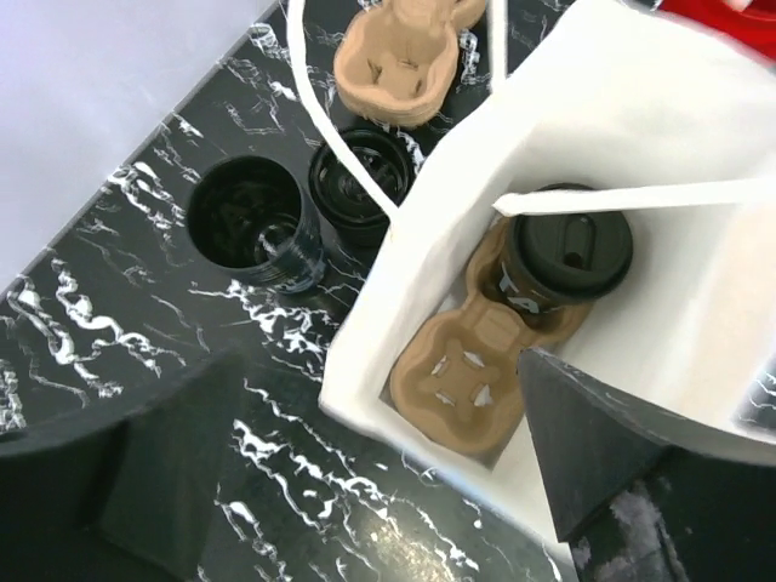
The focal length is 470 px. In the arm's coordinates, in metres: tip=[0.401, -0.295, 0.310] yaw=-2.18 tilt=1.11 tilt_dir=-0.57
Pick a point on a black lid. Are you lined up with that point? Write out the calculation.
Black lid: pixel (338, 190)
Going straight down, the gripper lands at: (411, 393)
Gap right in the picture ≈ -0.062 m
Gap up in the picture ≈ 0.170 m
Picture right, in the arm's axes = (cos(yaw), sin(yaw)) = (cos(-2.18), sin(-2.18)) = (-0.572, -0.820)
Picture up, in the arm's axes = (-sin(yaw), cos(yaw)) = (0.820, -0.572)
Move = gap right × picture right + gap up × picture up = -0.062 × (-0.572, -0.820) + 0.170 × (0.820, -0.572) = (0.175, -0.046) m
New position = tip + move = (0.401, -0.295) + (0.175, -0.046) = (0.576, -0.341) m
Length of the move = √(0.175² + (-0.046)²) = 0.181 m
Lined up (within 0.02 m)? 0.181 ≥ 0.02, so no
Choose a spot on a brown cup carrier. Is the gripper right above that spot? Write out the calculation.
Brown cup carrier: pixel (467, 364)
Going straight down, the gripper lands at: (411, 393)
Gap right in the picture ≈ 0.050 m
Gap up in the picture ≈ 0.029 m
Picture right, in the arm's axes = (cos(yaw), sin(yaw)) = (cos(-2.18), sin(-2.18)) = (-0.572, -0.820)
Picture up, in the arm's axes = (-sin(yaw), cos(yaw)) = (0.820, -0.572)
Move = gap right × picture right + gap up × picture up = 0.050 × (-0.572, -0.820) + 0.029 × (0.820, -0.572) = (-0.005, -0.058) m
New position = tip + move = (0.401, -0.295) + (-0.005, -0.058) = (0.396, -0.353) m
Length of the move = √((-0.005)² + (-0.058)²) = 0.058 m
Lined up (within 0.02 m)? 0.058 ≥ 0.02, so no
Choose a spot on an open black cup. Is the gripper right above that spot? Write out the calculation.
Open black cup: pixel (249, 224)
Going straight down, the gripper lands at: (411, 393)
Gap right in the picture ≈ -0.139 m
Gap up in the picture ≈ 0.140 m
Picture right, in the arm's axes = (cos(yaw), sin(yaw)) = (cos(-2.18), sin(-2.18)) = (-0.572, -0.820)
Picture up, in the arm's axes = (-sin(yaw), cos(yaw)) = (0.820, -0.572)
Move = gap right × picture right + gap up × picture up = -0.139 × (-0.572, -0.820) + 0.140 × (0.820, -0.572) = (0.194, 0.034) m
New position = tip + move = (0.401, -0.295) + (0.194, 0.034) = (0.595, -0.261) m
Length of the move = √(0.194² + 0.034²) = 0.197 m
Lined up (within 0.02 m)? 0.197 ≥ 0.02, so no
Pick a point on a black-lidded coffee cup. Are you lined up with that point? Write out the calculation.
Black-lidded coffee cup: pixel (569, 249)
Going straight down, the gripper lands at: (411, 393)
Gap right in the picture ≈ 0.109 m
Gap up in the picture ≈ 0.092 m
Picture right, in the arm's axes = (cos(yaw), sin(yaw)) = (cos(-2.18), sin(-2.18)) = (-0.572, -0.820)
Picture up, in the arm's axes = (-sin(yaw), cos(yaw)) = (0.820, -0.572)
Move = gap right × picture right + gap up × picture up = 0.109 × (-0.572, -0.820) + 0.092 × (0.820, -0.572) = (0.013, -0.142) m
New position = tip + move = (0.401, -0.295) + (0.013, -0.142) = (0.414, -0.437) m
Length of the move = √(0.013² + (-0.142)²) = 0.143 m
Lined up (within 0.02 m)? 0.143 ≥ 0.02, so no
